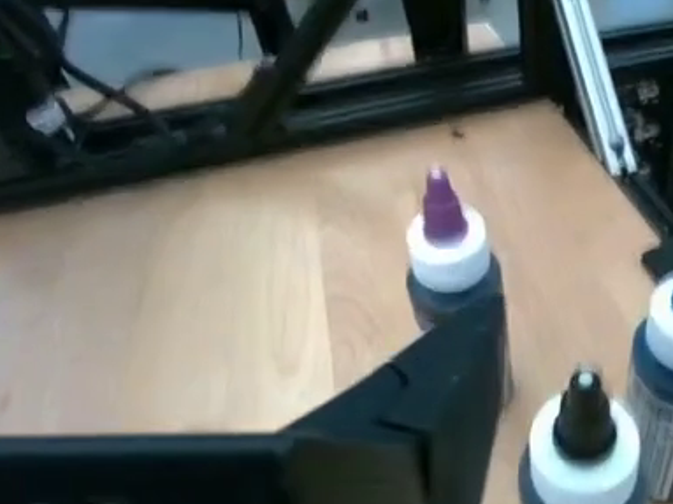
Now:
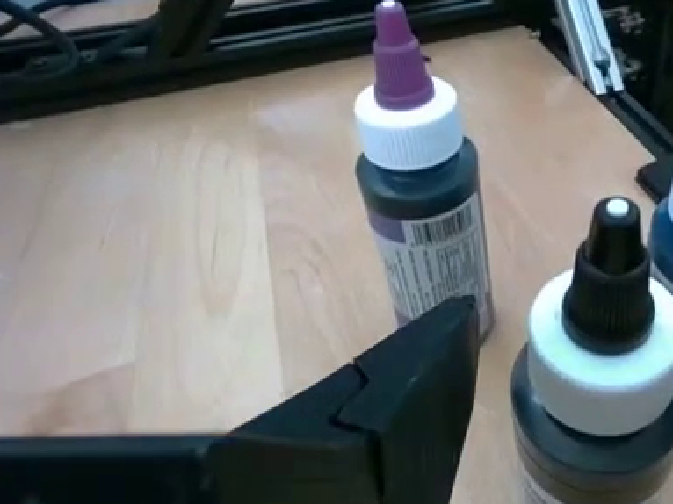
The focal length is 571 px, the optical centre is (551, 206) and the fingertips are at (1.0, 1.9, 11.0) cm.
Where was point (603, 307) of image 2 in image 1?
[579, 434]
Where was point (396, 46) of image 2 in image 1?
[441, 204]
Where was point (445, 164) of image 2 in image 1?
[474, 287]
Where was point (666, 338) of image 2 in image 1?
[625, 453]
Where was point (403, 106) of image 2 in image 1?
[444, 243]
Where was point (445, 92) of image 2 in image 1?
[477, 227]
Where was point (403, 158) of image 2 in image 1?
[442, 284]
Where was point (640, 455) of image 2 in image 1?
out of view
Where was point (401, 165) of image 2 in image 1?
[440, 289]
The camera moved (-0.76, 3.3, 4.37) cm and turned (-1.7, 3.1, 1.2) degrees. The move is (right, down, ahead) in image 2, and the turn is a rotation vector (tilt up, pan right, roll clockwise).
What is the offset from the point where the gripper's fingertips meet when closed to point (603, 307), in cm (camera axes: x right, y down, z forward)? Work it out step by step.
Match in image 1: (579, 434)
Lens distortion: small
With the camera's turn undone = (579, 434) rotated by (1.7, -3.1, -1.2) degrees = (552, 414)
Parallax in y = 414 - 307 = 107 px
Pixels from centre = 414 - 206 = 208 px
Depth = (focal length * move down - pixels from centre * move ahead) / parallax = (571 * 3.3 - 208 * 4.37) / 107 = (1884.3 - 908.96) / 107 = 975.34 / 107 = 9.1 cm
Right of the camera = (x - centre x) * depth / focal length = (603 - 551) * 9.1 / 571 = 0.8 cm
Down from the camera = (y - centre y) * depth / focal length = (307 - 206) * 9.1 / 571 = 1.6 cm
From the fingertips = (right, down, depth) - fingertips = (0.8, 1.6, 9.1) - (1.0, 1.9, 11.0) = (-0.2, -0.3, -1.9) cm
Between the fingers? yes
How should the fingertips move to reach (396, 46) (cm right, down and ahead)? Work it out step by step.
Match in image 1: (441, 204)
Lens distortion: small
With the camera's turn undone = (441, 204) rotated by (1.7, -3.1, -1.2) degrees = (408, 190)
Parallax in y = 190 - 46 = 144 px
Pixels from centre = 190 - 206 = -16 px
Depth = (focal length * move down - pixels from centre * move ahead) / parallax = (571 * 3.3 - (-16) * 4.37) / 144 = (1884.3 - (-69.92)) / 144 = 1954.22 / 144 = 13.6 cm
Right of the camera = (x - centre x) * depth / focal length = (396 - 551) * 13.6 / 571 = -3.7 cm
Down from the camera = (y - centre y) * depth / focal length = (46 - 206) * 13.6 / 571 = -3.8 cm
From the fingertips = (right, down, depth) - fingertips = (-3.7, -3.8, 13.6) - (1.0, 1.9, 11.0) = (-4.7, -5.7, 2.6) cm
Between the fingers? no
